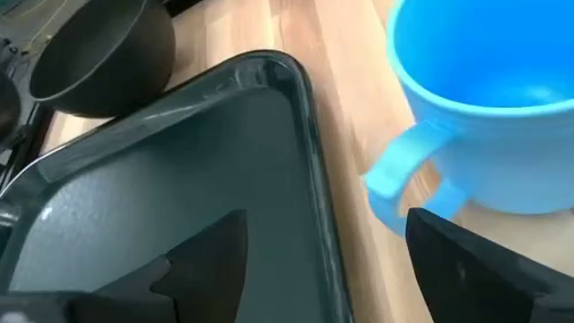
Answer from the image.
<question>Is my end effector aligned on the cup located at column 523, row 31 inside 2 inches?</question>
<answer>No.</answer>
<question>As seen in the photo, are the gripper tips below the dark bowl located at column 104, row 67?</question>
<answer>Yes.</answer>
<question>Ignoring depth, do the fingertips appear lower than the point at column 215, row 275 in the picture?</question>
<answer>No.</answer>
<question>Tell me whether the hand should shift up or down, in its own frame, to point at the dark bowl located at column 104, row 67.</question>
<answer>Up.</answer>
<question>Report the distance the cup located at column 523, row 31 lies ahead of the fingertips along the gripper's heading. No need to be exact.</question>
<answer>3 inches.</answer>
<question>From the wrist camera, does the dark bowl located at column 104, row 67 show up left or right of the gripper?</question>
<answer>Left.</answer>
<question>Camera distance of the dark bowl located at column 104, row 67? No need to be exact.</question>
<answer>11 inches.</answer>
